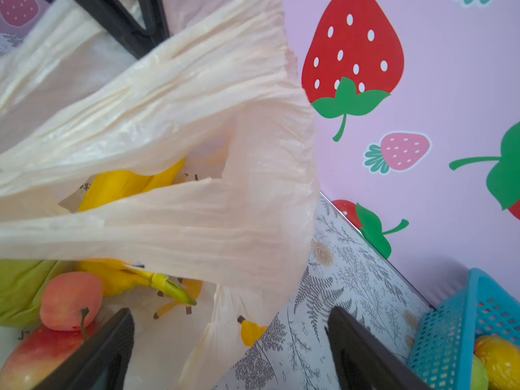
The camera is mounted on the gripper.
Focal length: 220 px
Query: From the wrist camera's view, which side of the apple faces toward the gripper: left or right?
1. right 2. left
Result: 1
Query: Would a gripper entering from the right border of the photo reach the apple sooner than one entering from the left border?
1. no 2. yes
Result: 1
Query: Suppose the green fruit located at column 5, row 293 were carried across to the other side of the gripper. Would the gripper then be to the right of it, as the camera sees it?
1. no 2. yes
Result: 1
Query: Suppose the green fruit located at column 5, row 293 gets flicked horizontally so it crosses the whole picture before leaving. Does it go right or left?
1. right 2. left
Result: 1
